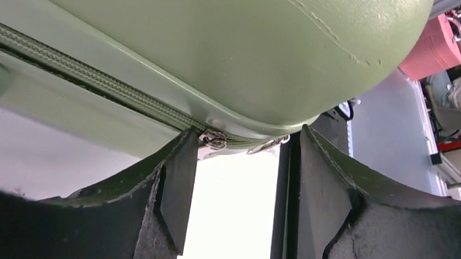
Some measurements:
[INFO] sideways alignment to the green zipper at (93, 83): left by 2.6 in
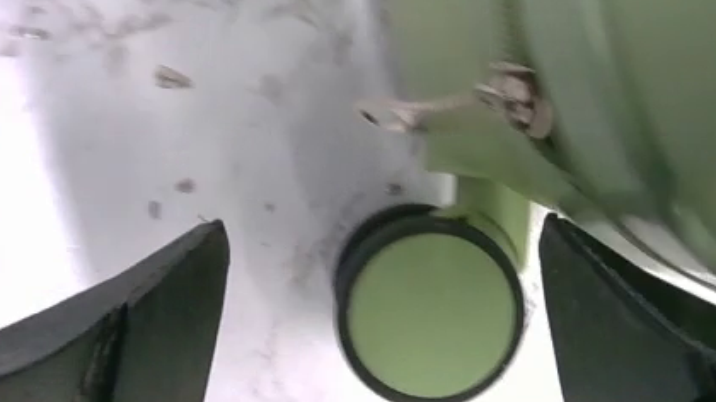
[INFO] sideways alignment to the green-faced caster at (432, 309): right by 0.5 in
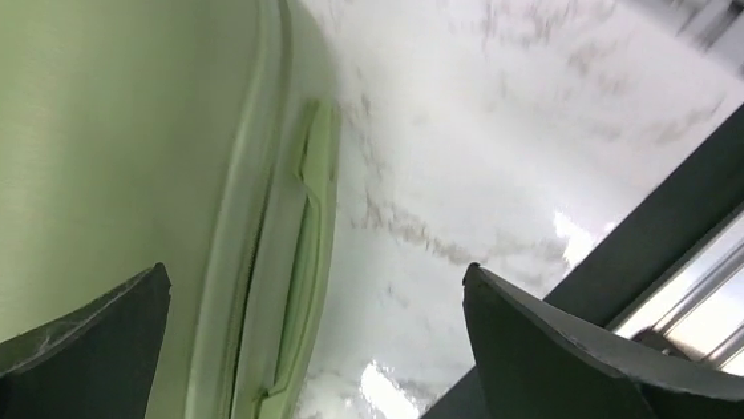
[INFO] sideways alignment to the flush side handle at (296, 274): left by 0.5 in
